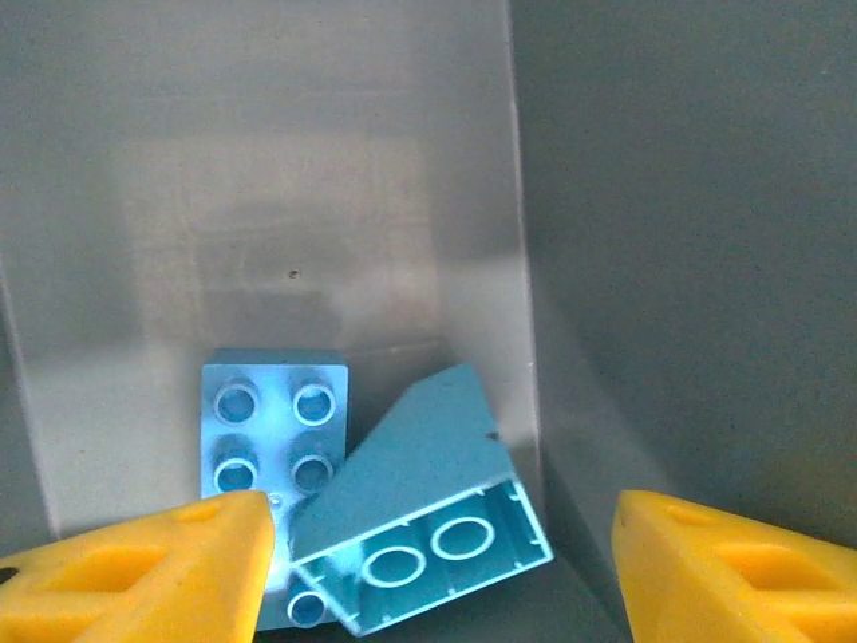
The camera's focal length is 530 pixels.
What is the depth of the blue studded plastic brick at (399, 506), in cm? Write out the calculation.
True size ≈ 4.7 cm
Edge pixels: (293, 553), (508, 460)
Size in the image = √((508 - 293)² + (553 - 460)²) = 234 px
Depth = focal length · true size / size in the image = 530 · 4.7 / 234 = 10.6 cm
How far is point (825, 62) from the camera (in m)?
0.064
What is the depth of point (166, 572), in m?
0.063
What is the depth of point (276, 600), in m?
0.120
